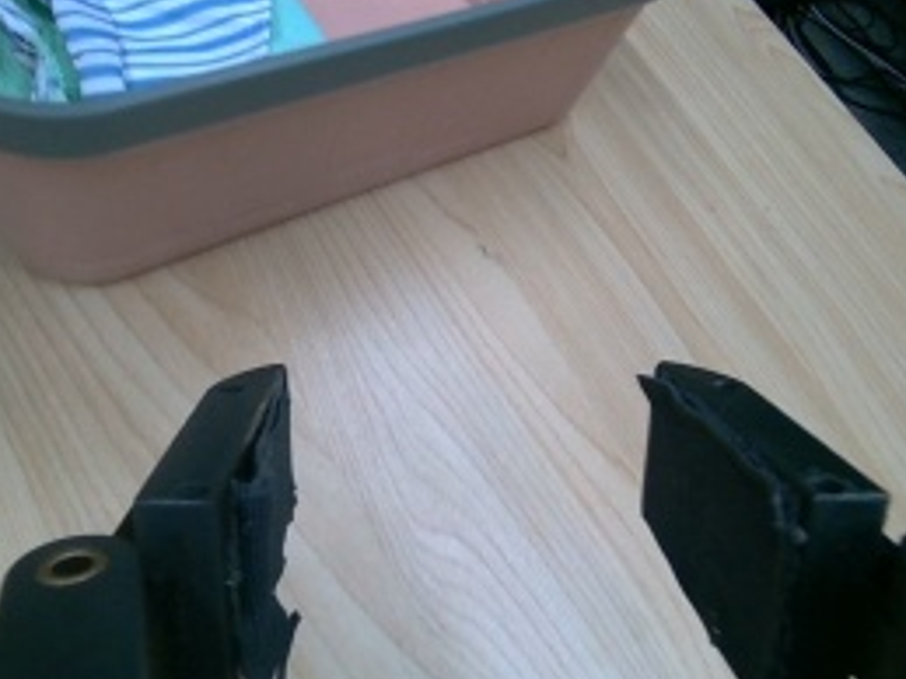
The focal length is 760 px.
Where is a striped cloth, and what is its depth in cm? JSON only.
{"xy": [155, 8], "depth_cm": 27.6}
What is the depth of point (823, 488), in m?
0.070
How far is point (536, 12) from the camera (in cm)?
23.7
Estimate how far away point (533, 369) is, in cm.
28.1
